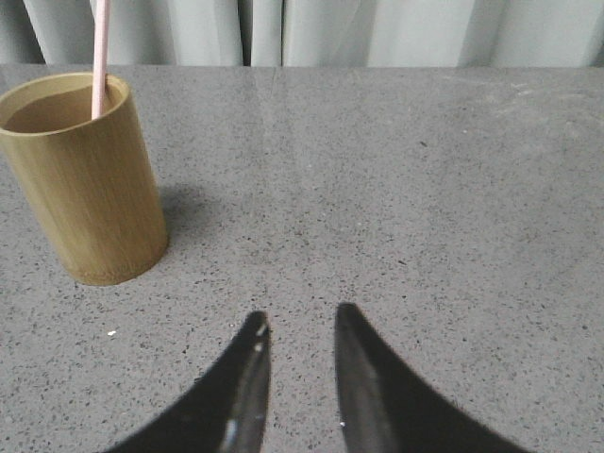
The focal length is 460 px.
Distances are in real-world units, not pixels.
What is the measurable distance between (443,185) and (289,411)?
0.253 meters

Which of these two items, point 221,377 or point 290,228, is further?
point 290,228

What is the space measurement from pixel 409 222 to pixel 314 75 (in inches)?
11.64

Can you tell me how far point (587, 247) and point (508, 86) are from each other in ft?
0.920

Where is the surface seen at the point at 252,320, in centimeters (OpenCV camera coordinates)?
(-1.1, 2.5, 10.9)

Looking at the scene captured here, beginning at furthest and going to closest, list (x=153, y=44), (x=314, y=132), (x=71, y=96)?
(x=153, y=44)
(x=314, y=132)
(x=71, y=96)

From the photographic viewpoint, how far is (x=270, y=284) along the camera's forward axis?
13.41 inches

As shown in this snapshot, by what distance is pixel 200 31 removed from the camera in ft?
1.989

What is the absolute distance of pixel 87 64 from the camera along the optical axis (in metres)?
0.631

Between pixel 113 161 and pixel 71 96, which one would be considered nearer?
pixel 113 161

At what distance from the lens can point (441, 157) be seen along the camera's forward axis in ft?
1.520

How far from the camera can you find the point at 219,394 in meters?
0.076

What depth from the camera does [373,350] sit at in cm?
9.0

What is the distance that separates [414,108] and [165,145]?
282mm

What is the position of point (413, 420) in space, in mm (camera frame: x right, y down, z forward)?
(16, 29, 67)

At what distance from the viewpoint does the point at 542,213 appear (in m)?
0.397

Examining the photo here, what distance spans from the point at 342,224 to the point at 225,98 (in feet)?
0.843

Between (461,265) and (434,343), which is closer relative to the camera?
(434,343)

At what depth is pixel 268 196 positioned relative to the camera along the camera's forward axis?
1.369 feet

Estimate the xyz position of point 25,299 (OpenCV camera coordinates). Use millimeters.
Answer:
(-193, 59, 331)

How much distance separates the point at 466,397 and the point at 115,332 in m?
0.225

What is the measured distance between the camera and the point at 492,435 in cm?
6.3

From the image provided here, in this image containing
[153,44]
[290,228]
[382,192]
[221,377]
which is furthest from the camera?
[153,44]
